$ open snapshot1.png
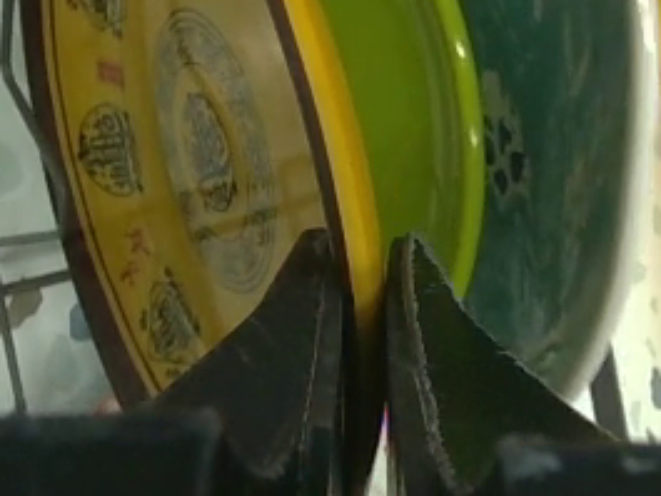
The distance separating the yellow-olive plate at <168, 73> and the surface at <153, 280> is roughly 5.2 cm.
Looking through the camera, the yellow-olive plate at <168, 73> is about 20.4 cm away.
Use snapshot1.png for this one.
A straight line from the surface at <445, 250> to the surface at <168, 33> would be 7.1 cm long.
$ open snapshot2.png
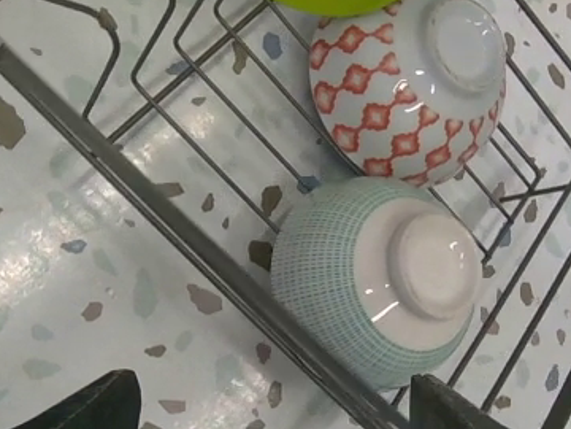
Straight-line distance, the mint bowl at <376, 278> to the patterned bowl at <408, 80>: 9.9 cm.
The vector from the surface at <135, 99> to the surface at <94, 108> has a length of 2.1 cm.
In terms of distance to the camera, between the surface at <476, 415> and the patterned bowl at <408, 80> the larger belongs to the patterned bowl at <408, 80>.
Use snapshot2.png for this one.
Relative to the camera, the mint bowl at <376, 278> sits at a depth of 27.2 cm.
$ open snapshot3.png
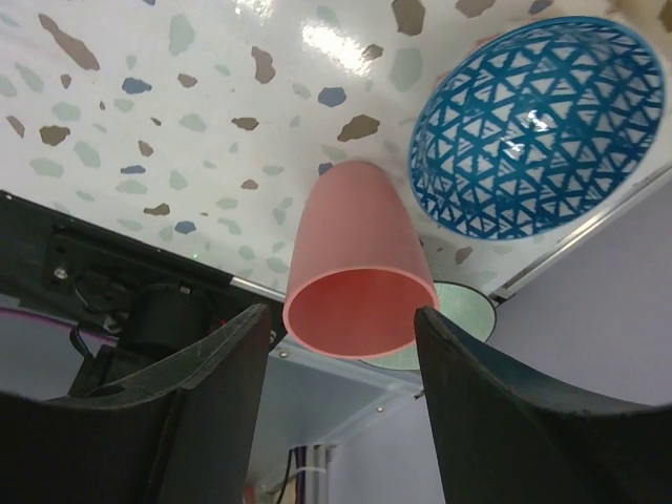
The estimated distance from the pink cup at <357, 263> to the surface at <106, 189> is 19.6 cm.
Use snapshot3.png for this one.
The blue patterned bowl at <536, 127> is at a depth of 23.7 cm.
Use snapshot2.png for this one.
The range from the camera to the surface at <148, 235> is 31.1 cm.
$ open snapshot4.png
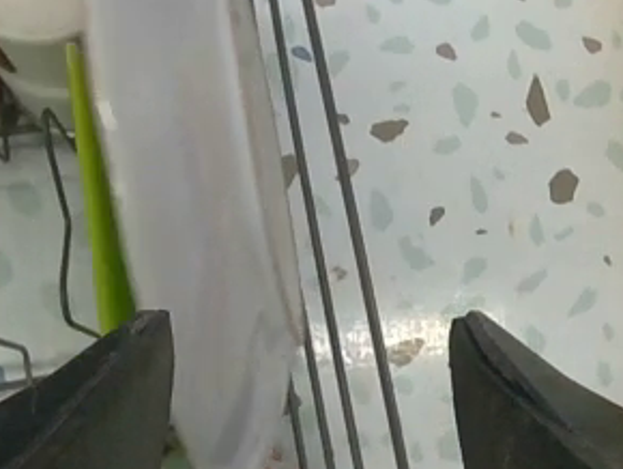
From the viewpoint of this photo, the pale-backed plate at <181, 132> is 21.7 cm away.
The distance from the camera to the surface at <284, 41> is 41.7 cm.
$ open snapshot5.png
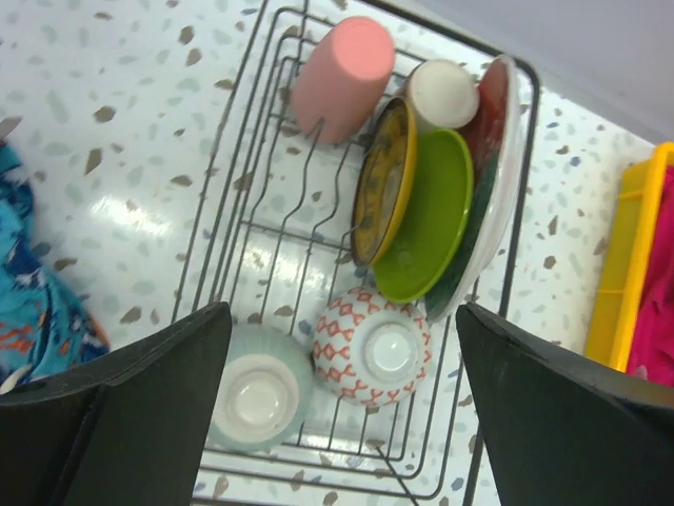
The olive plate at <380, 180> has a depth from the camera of 37.2 cm.
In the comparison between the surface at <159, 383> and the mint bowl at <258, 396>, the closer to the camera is the surface at <159, 383>.
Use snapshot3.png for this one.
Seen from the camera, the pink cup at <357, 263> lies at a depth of 18.5 cm.
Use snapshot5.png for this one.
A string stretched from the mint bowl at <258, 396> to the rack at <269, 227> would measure 16.7 cm.
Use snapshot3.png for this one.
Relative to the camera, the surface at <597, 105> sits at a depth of 21.3 cm.
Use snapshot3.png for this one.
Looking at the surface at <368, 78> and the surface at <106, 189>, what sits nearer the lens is the surface at <368, 78>.
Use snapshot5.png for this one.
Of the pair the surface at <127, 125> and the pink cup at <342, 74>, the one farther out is the surface at <127, 125>.
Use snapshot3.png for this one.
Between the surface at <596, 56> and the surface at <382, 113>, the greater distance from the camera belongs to the surface at <382, 113>.
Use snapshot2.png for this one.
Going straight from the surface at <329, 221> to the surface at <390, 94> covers 7.1 cm.
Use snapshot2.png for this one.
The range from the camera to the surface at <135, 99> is 32.3 cm.
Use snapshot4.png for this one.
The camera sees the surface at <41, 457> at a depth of 8.4 cm.
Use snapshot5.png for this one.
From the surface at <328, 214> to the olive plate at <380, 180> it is 8.2 cm.
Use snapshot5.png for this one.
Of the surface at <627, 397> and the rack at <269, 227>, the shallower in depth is the surface at <627, 397>.
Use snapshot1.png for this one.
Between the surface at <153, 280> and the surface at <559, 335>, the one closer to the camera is the surface at <559, 335>.
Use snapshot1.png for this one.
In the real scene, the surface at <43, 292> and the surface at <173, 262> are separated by 9.1 cm, point to point.
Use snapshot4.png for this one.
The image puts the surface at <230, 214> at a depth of 23.5 cm.
